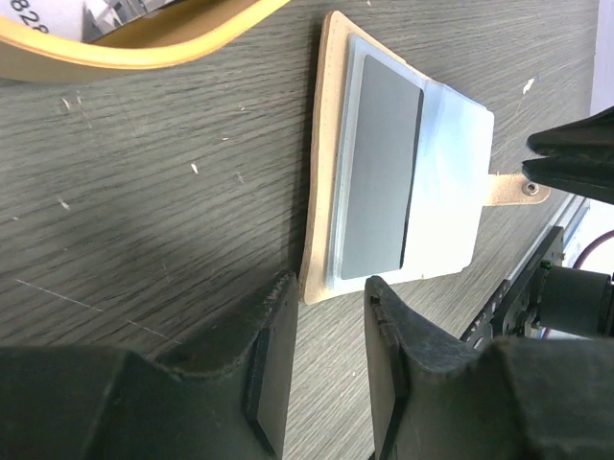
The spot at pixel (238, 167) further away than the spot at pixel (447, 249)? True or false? false
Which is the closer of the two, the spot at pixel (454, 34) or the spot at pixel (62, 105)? the spot at pixel (62, 105)
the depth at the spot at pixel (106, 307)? 10.8 centimetres
